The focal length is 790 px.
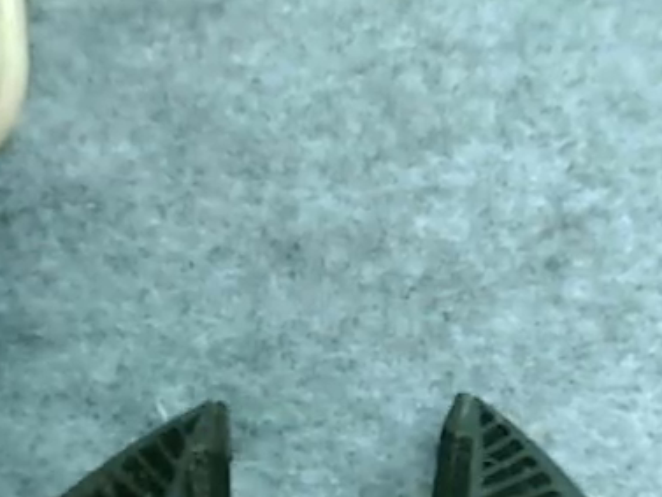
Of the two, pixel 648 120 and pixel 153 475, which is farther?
pixel 648 120

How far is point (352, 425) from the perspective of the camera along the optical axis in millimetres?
132

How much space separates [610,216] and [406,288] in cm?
3.8

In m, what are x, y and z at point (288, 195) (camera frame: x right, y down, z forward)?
(-0.007, -0.009, 0.133)

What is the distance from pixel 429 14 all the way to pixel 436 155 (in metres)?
0.024

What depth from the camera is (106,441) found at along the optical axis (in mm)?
127

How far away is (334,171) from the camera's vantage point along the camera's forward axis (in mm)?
134

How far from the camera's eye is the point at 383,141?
0.444 ft

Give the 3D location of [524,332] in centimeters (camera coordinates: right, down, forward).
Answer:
(3.3, 1.4, 13.7)

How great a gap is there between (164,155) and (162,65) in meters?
0.015

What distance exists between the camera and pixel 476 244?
13.6 centimetres

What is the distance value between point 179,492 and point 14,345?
46 millimetres

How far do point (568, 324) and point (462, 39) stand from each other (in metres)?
0.052

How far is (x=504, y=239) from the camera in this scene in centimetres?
13.7

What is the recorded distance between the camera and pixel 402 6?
13.7cm

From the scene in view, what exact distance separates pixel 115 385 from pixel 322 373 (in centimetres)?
3.4

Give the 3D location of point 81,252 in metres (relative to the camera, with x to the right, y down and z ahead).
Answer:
(-0.041, 0.001, 0.129)

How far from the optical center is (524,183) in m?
0.138

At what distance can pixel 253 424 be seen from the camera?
0.427ft
